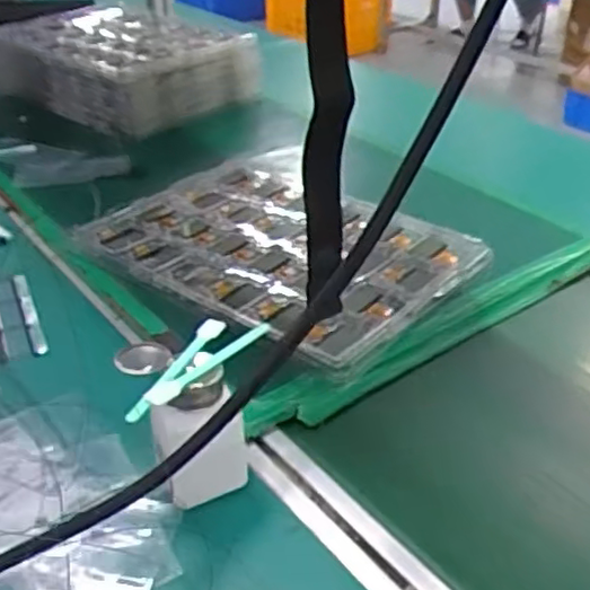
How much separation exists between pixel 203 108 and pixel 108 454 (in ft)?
2.205

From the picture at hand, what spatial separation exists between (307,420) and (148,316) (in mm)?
194

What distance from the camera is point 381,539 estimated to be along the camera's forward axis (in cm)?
50.0

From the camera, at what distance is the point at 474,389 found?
2.068 ft

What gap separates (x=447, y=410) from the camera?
2.004 ft

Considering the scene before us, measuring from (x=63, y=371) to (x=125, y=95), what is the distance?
0.521 metres

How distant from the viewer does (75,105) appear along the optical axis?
1090 millimetres

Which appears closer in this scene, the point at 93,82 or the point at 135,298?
the point at 135,298

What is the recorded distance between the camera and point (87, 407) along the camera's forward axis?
593 mm

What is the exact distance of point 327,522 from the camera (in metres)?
0.514

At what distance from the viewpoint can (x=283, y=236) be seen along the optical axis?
2.511 ft

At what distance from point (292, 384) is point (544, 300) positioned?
11.50 inches

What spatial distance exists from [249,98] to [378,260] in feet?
1.563

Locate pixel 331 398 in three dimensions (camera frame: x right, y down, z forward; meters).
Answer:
(0.029, 0.083, 0.601)

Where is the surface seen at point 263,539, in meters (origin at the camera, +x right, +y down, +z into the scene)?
(-0.021, 0.160, 0.495)

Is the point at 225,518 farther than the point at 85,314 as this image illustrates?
No

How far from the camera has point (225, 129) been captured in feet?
3.624

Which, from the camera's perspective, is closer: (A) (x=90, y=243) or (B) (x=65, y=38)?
(A) (x=90, y=243)

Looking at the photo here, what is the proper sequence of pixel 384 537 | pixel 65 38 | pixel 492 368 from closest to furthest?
pixel 384 537 → pixel 492 368 → pixel 65 38

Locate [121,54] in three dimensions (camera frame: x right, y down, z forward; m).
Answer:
(-0.247, -0.341, 1.056)

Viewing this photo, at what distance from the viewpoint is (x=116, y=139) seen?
106.5 cm

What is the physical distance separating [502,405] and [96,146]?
682 mm

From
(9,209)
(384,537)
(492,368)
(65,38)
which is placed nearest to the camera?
(384,537)
